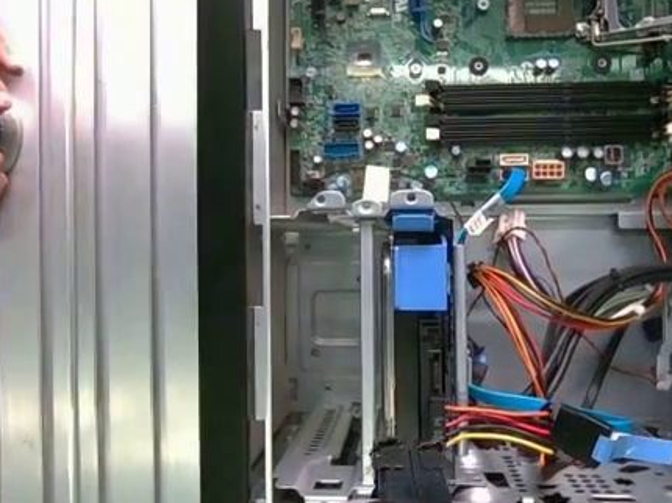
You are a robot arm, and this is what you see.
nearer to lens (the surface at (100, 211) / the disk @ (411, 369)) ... the disk @ (411, 369)
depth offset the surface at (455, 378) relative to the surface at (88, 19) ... -17.3 cm
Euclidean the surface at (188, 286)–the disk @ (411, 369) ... 21.5 cm
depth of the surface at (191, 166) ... 41.9 cm
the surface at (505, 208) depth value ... 38.3 cm
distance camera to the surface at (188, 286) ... 41.9 cm
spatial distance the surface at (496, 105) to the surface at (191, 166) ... 20.2 cm
